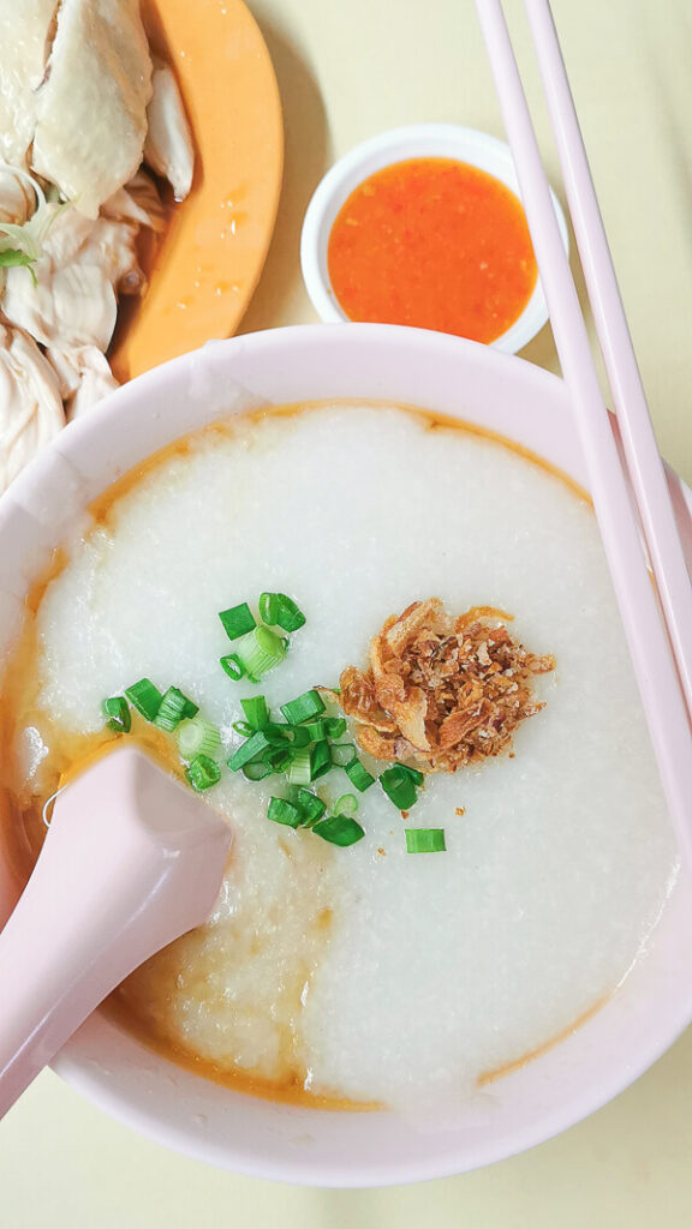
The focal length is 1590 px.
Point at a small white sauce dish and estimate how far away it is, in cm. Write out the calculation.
Pixel: (387, 156)
Edge pixels: (310, 201), (564, 220)
Apparent size = √((564 − 310)² + (220 − 201)²) = 255 px
Physical size ≈ 7.0 cm
Distance from the camera = focal length × physical size ÷ apparent size = 1590 × 7.0 ÷ 255 = 43.6 cm
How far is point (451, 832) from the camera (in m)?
0.375
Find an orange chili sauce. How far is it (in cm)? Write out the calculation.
Pixel: (434, 251)
Edge pixels: (330, 234), (537, 268)
Apparent size = √((537 − 330)² + (268 − 234)²) = 210 px
Physical size ≈ 5.8 cm
Distance from the camera = focal length × physical size ÷ apparent size = 1590 × 5.8 ÷ 210 = 43.9 cm
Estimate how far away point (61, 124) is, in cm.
43.5
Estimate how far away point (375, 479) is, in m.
0.385
